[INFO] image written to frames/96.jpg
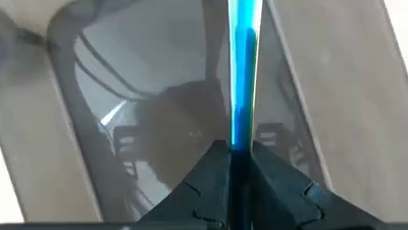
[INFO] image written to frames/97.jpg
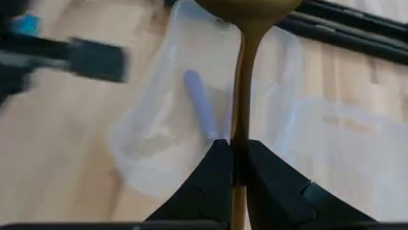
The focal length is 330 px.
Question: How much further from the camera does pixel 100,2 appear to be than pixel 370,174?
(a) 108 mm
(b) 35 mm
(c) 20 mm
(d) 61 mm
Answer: (d) 61 mm

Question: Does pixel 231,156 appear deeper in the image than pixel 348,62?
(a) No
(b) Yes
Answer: (a) No

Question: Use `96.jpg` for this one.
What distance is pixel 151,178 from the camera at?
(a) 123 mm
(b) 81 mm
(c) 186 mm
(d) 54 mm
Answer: (c) 186 mm

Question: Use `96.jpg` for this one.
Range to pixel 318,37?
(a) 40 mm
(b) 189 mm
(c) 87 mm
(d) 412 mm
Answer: (b) 189 mm

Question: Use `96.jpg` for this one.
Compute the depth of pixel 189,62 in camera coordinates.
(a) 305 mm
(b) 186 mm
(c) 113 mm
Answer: (b) 186 mm

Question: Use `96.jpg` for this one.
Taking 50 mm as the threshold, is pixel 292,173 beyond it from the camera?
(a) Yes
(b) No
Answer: (a) Yes

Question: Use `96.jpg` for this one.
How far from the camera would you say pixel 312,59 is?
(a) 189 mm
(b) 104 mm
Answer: (a) 189 mm

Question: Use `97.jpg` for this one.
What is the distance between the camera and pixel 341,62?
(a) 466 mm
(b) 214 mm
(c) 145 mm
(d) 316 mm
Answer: (a) 466 mm

